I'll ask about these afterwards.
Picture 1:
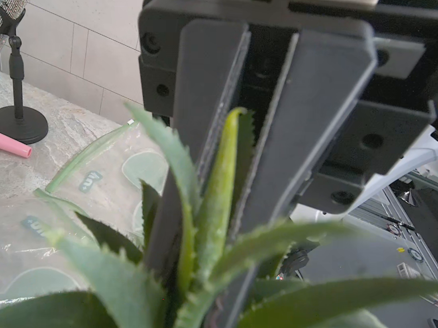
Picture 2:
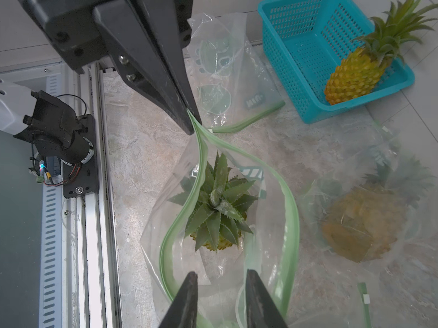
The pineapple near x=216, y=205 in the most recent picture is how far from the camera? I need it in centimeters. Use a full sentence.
Seen from the camera, the pineapple near x=216, y=205 in the most recent picture lies at a depth of 19.7 cm.
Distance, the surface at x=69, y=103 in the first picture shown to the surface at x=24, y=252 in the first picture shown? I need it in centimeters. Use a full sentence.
The straight-line distance between the surface at x=69, y=103 in the first picture shown and the surface at x=24, y=252 in the first picture shown is 40.3 cm.
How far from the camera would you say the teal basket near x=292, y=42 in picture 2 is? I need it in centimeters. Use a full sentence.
In camera coordinates, the teal basket near x=292, y=42 in picture 2 has a depth of 61.1 cm.
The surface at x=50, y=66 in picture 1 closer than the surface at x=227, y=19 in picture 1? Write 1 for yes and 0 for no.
0
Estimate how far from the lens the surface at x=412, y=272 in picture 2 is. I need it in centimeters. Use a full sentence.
The camera sees the surface at x=412, y=272 in picture 2 at a depth of 37.5 cm.
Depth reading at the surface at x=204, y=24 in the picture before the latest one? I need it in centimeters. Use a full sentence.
Along the camera's viewing axis, the surface at x=204, y=24 in the picture before the latest one is 8.4 cm out.
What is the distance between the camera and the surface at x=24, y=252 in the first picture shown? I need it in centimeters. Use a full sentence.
Relative to the camera, the surface at x=24, y=252 in the first picture shown sits at a depth of 35.2 cm.
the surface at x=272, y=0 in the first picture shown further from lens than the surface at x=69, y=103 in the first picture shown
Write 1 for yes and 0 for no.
0
